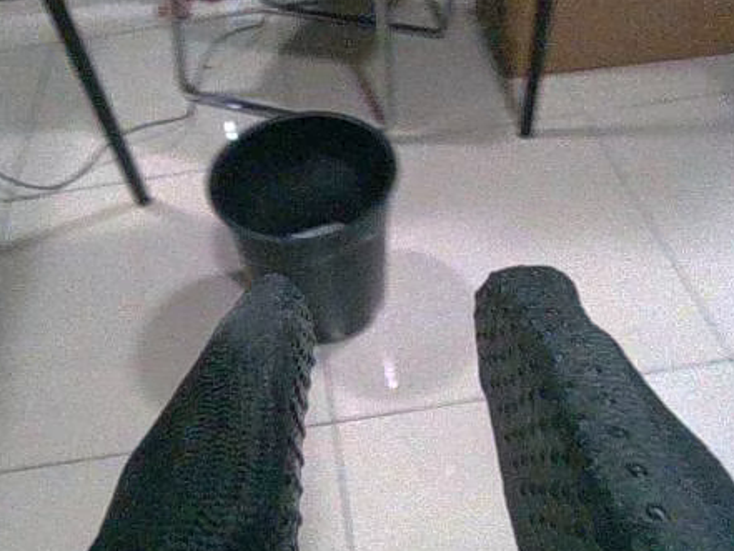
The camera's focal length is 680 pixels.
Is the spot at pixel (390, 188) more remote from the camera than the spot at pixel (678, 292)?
no
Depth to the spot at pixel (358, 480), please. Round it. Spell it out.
eighty-eight centimetres
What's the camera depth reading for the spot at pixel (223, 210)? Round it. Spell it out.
eighty-eight centimetres
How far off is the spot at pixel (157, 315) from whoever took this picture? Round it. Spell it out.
one hundred four centimetres
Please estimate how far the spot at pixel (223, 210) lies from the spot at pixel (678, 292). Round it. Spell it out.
sixty-six centimetres
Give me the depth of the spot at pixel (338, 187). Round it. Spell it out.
one hundred one centimetres
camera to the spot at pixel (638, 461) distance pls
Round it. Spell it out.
six centimetres
